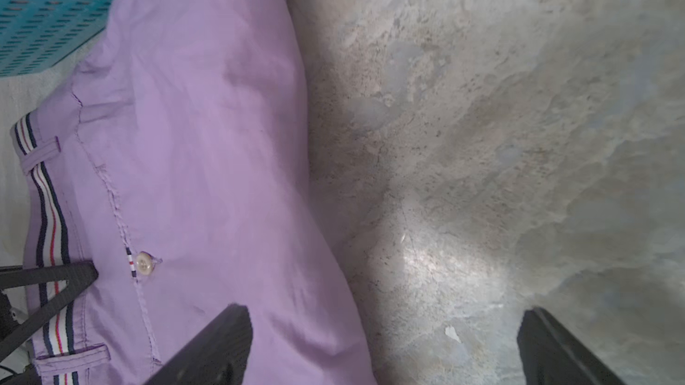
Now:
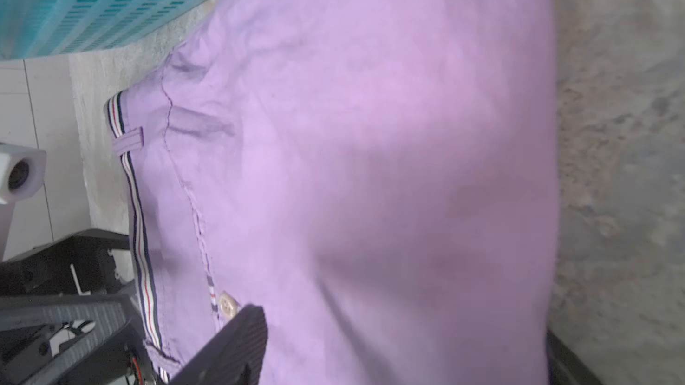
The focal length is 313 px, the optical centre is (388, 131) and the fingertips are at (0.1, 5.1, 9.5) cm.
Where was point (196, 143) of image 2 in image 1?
[103, 123]
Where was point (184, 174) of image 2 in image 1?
[97, 159]
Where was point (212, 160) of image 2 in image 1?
[118, 130]
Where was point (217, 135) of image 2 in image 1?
[120, 110]
